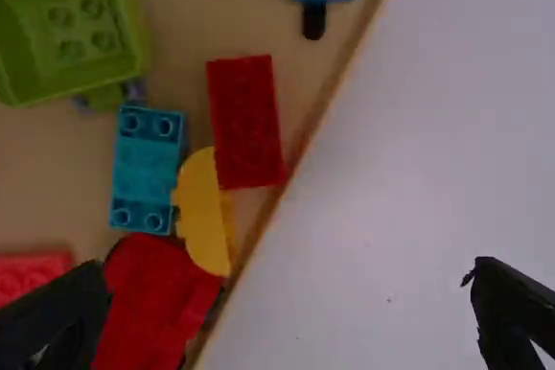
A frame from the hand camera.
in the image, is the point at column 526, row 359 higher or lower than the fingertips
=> lower
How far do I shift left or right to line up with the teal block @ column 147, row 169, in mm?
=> left 72
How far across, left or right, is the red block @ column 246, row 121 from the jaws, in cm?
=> left 2.1
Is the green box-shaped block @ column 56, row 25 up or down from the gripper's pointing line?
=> up
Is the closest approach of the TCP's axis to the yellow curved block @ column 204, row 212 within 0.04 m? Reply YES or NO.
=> NO
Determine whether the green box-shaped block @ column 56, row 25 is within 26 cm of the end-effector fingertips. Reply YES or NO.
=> YES
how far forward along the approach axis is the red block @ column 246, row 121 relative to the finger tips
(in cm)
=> 10.2
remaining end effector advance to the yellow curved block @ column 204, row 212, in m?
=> 0.078
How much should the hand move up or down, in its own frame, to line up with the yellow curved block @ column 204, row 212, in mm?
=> down 37
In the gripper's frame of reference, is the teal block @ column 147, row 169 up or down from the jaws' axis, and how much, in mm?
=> down 22
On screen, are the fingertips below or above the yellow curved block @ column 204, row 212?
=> below
